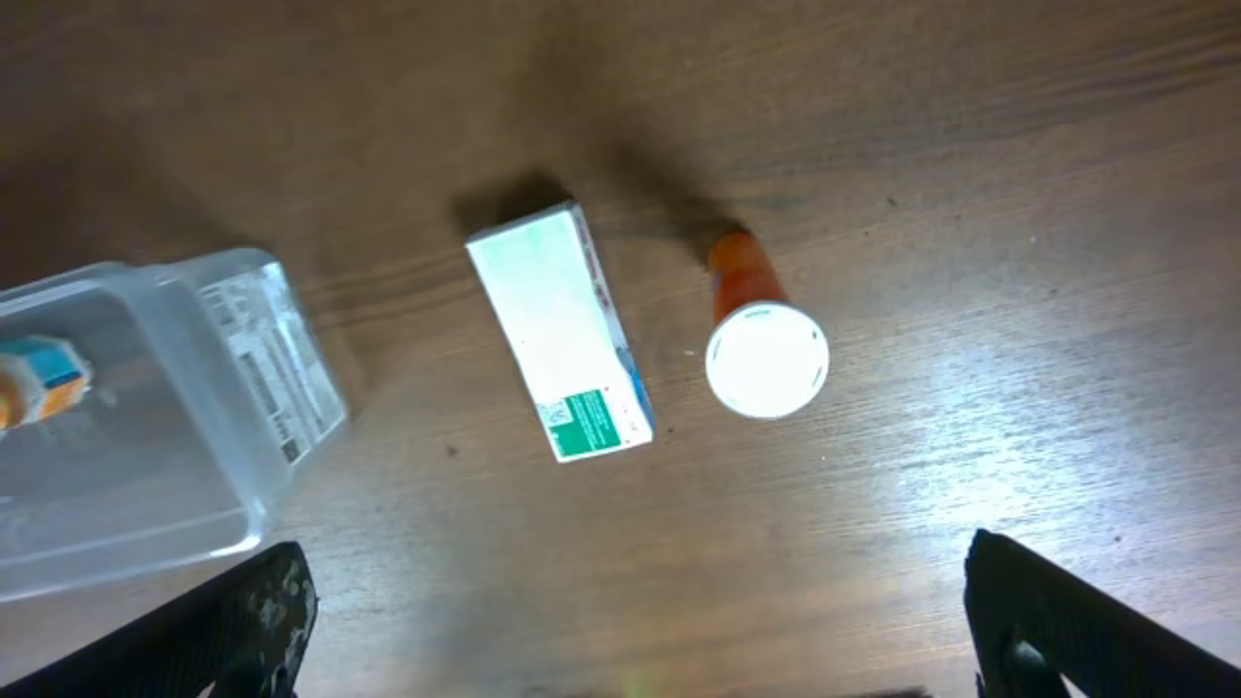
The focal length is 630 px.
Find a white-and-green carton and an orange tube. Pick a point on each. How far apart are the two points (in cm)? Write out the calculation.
White-and-green carton: pixel (536, 262), depth ≈ 28.7 cm
Orange tube: pixel (743, 274), depth ≈ 23.0 cm
Gap across the image ≈ 8.4 cm
Depth gap = 28.7 − 23.0 = 5.7 cm
Distance = √(gap across the image² + depth gap²) = √(8.4² + 5.7²) = 10.2 cm
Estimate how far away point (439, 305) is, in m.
0.333
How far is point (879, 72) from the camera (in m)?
0.272
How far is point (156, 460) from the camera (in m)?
0.389
